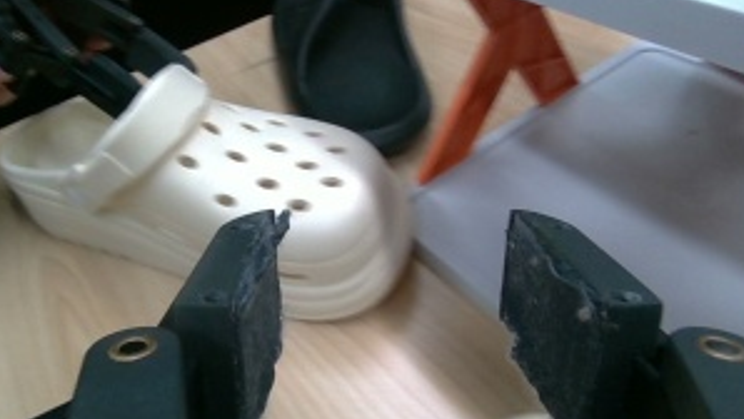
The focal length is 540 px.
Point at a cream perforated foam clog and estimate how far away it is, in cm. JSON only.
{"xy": [133, 180], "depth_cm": 25.6}
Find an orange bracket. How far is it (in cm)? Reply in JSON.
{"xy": [520, 48], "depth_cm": 30.5}
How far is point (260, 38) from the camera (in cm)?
48.8
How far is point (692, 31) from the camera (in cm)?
13.2
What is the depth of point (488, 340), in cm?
25.9
